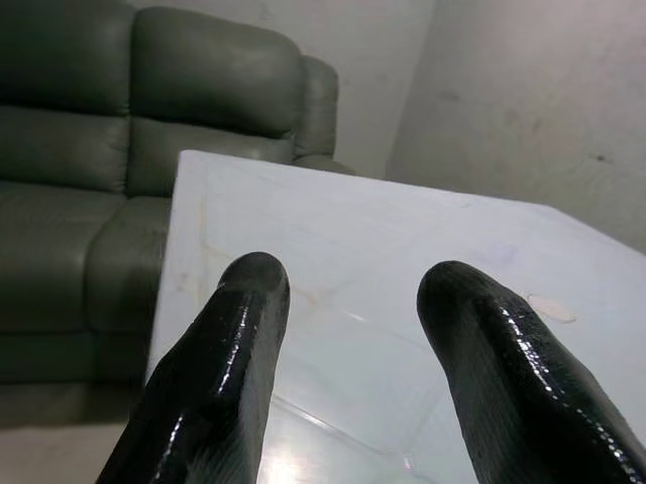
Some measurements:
Prompt: I need to know which of point (x=91, y=243) and point (x=513, y=355) is farther from the camera.
A) point (x=91, y=243) B) point (x=513, y=355)
Response: A

Prompt: Using depth, how far is point (x=248, y=237) from point (x=513, y=355)?
A) 14.2 inches B) 9.6 inches
Response: A

Prompt: the depth at point (x=305, y=249)?
A) 16.4 inches B) 30.7 inches C) 57.4 inches D) 107.6 inches
Response: A

Prompt: For this image, determine the depth of point (x=362, y=253).
A) 34.7 inches B) 17.3 inches
Response: B

Prompt: Give me the difference in range between point (x=90, y=282) and point (x=248, y=237), the first being farther.
A) 9.3 inches B) 15.8 inches C) 27.1 inches
Response: B

Prompt: What's the z-distance of point (x=610, y=118) from the camera?
A) 34.7 inches B) 63.0 inches C) 114.2 inches
Response: A

